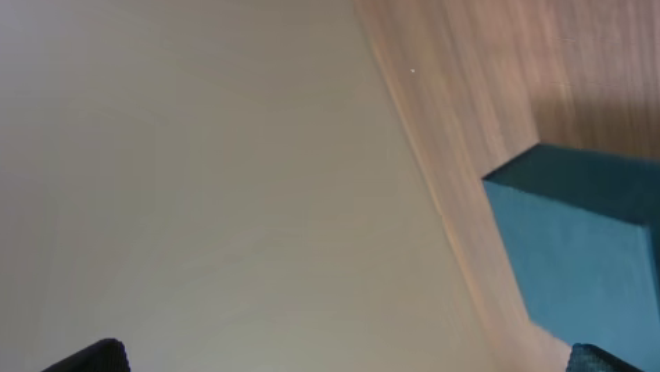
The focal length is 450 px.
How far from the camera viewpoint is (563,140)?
443 millimetres

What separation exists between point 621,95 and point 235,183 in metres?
0.53

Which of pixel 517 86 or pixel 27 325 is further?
pixel 27 325

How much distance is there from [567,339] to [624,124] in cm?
23.8

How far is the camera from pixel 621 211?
32.1cm

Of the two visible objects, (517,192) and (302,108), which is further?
(302,108)

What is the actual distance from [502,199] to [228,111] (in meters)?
0.43

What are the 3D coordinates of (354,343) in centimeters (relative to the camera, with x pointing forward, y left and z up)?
(84.8, -4.7, -30.0)

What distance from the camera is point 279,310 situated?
0.78 m

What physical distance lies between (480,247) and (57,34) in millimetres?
696

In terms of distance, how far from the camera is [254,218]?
2.414 ft

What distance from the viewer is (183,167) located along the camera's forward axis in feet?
2.25

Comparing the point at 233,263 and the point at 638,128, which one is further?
the point at 233,263

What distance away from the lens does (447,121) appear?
0.64 m

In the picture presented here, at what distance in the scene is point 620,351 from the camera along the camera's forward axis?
39.1 cm

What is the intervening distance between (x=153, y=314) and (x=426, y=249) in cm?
49.1

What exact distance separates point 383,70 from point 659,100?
457mm

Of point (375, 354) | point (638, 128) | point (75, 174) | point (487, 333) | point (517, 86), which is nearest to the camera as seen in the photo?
point (638, 128)

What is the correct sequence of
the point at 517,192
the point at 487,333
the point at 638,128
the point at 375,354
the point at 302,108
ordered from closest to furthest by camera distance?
the point at 638,128
the point at 517,192
the point at 302,108
the point at 375,354
the point at 487,333

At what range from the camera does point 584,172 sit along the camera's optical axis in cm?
38.9

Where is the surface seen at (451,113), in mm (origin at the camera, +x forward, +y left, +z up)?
(614, -167, 100)

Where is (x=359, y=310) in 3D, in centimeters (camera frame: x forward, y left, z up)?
(83.6, -5.7, -23.2)

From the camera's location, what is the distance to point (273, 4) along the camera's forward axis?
0.68 m
